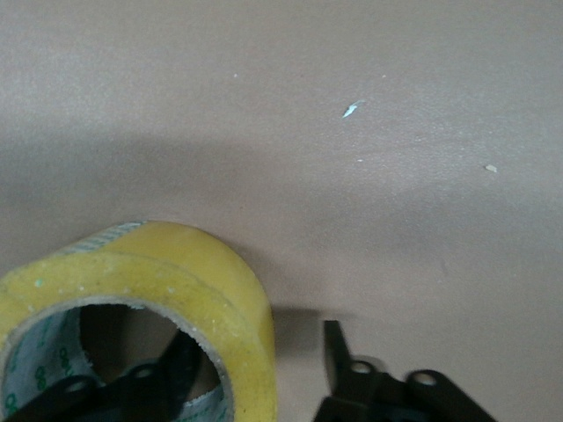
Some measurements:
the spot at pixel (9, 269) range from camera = 14 centimeters
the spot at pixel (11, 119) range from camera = 13 centimeters
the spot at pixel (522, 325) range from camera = 16 centimeters
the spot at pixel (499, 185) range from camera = 15 centimeters
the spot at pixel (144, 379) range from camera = 11 centimeters
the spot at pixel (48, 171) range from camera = 14 centimeters
